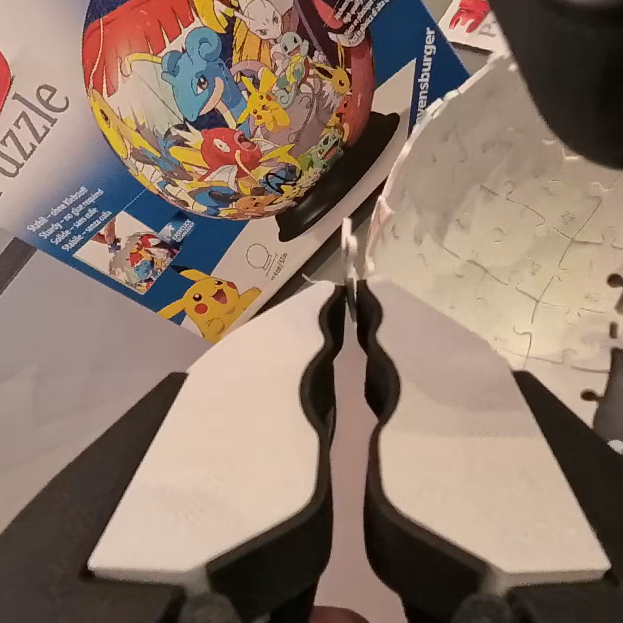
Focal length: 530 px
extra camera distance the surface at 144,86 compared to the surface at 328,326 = 0.11 metres
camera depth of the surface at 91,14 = 0.20 metres
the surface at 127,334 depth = 0.38 metres
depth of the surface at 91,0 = 0.20 metres
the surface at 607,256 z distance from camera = 0.20 metres
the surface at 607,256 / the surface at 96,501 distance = 0.20 metres
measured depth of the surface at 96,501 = 0.07 metres
